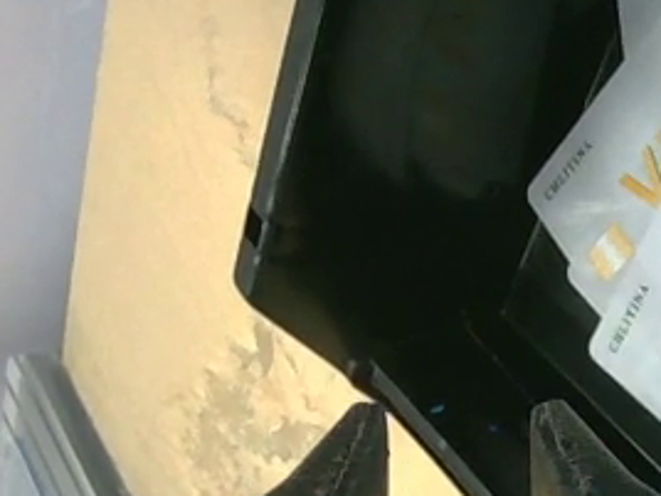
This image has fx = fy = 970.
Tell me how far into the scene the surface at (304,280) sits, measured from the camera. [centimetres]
21.5 cm.

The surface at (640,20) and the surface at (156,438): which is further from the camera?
The surface at (156,438).

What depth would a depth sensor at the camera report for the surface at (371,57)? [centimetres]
19.0 cm.

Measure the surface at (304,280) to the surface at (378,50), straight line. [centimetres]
5.4 cm.

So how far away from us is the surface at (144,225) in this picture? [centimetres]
45.9 cm.

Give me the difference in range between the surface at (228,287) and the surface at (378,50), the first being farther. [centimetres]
20.4 cm.

